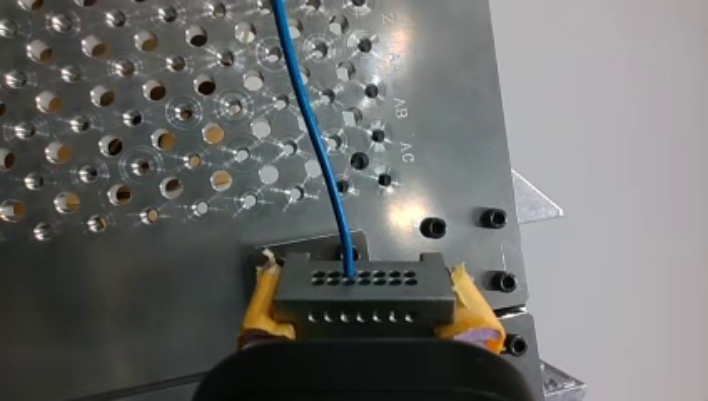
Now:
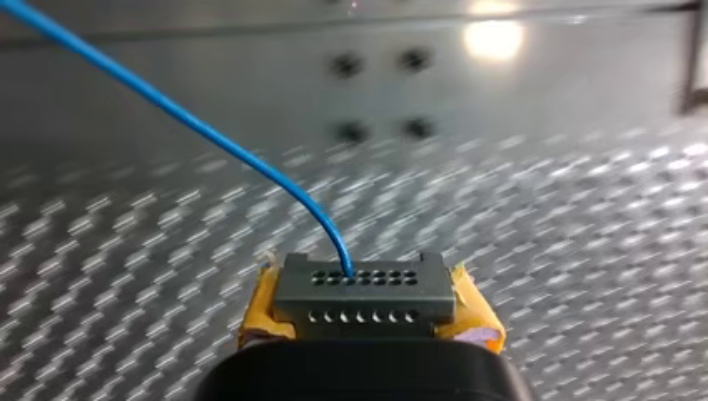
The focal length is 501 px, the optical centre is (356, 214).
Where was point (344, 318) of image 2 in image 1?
moved
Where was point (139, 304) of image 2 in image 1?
out of view
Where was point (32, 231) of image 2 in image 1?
out of view
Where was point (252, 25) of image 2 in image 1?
out of view
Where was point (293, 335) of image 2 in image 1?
moved
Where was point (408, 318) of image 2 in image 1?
moved
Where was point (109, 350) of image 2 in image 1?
out of view
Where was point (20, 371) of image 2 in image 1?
out of view
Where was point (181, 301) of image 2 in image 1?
out of view
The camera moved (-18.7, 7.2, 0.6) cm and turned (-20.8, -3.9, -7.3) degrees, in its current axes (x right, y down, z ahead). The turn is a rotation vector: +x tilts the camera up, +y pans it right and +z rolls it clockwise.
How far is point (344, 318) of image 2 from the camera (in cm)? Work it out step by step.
Match in image 1: it moved, so can't triangulate
Depth by eye ≈ 11.5 cm
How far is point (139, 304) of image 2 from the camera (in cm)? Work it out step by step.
Match in image 1: out of view, so can't triangulate
Depth by eye ≈ 24.9 cm
